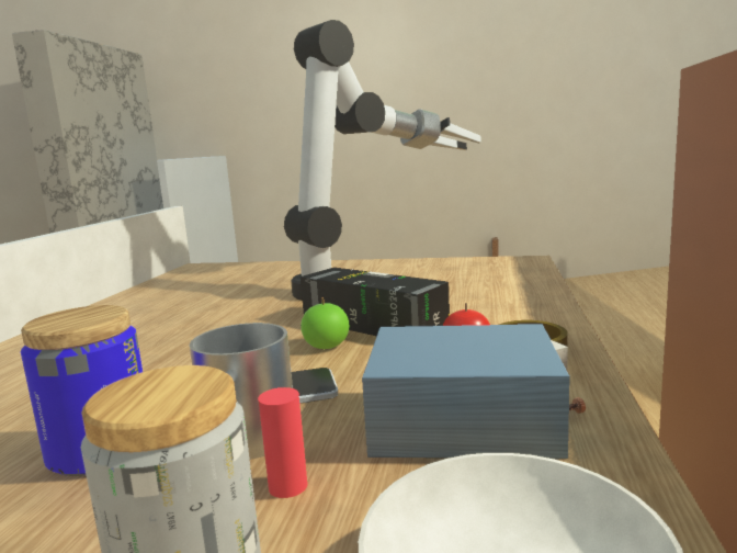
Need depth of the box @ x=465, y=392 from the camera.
0.455 m
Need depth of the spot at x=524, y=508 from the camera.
0.378 m
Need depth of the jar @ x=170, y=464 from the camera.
0.270 m
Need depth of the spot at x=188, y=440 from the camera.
0.276 m
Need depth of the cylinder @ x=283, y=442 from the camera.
0.423 m
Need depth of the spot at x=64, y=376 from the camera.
0.459 m
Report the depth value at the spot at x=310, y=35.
0.934 m
